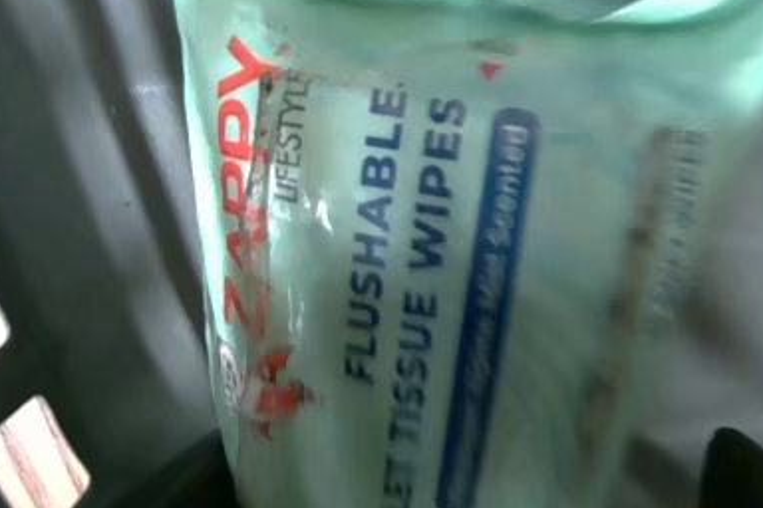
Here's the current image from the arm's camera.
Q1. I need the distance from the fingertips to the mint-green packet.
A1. 2.2 inches

